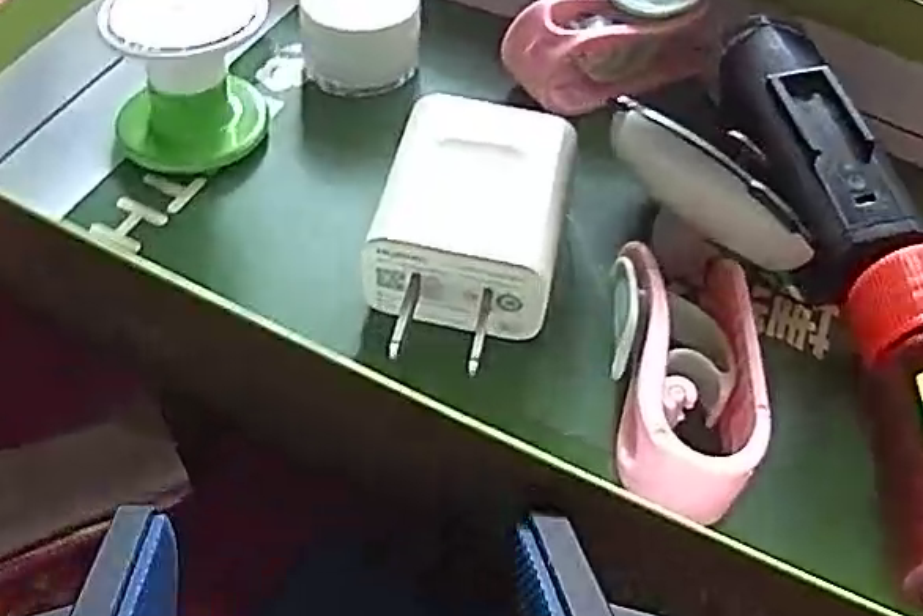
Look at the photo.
If a scanner read this picture from top to bottom, which of the white round cap @ (363,29) or the white charger would get scanned first?
The white round cap.
Reading the picture as a north-up map, is the black torch further south than the white round cap @ (363,29)?
Yes.
If you trim the photo inward from its right edge, which gets cut off first, the black torch or the white round cap @ (363,29)?
The black torch.
Which direction should the white charger be nudged, left or right, to bring it sideways toward the black torch in the picture?
Right.
